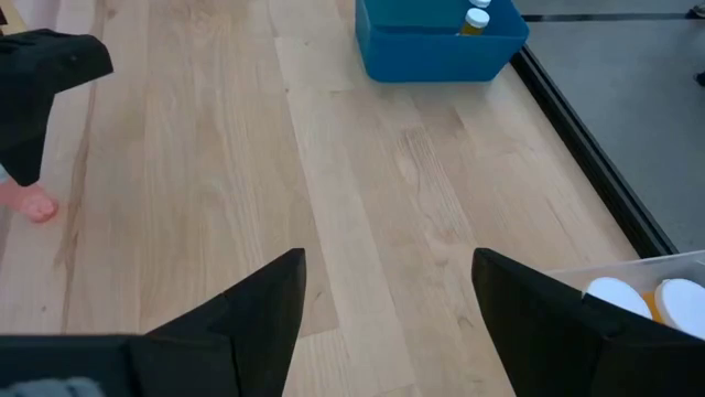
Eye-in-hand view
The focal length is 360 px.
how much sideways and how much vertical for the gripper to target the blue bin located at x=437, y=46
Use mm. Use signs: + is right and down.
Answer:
+78, -76
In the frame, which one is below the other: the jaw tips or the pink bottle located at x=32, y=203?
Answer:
the jaw tips
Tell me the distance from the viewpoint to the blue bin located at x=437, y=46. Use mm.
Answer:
378
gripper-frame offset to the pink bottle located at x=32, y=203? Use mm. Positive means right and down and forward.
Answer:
-255, +41, +154
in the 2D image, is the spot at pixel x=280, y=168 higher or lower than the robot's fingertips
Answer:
higher
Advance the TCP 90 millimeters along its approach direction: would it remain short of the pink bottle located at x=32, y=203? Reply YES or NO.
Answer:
YES
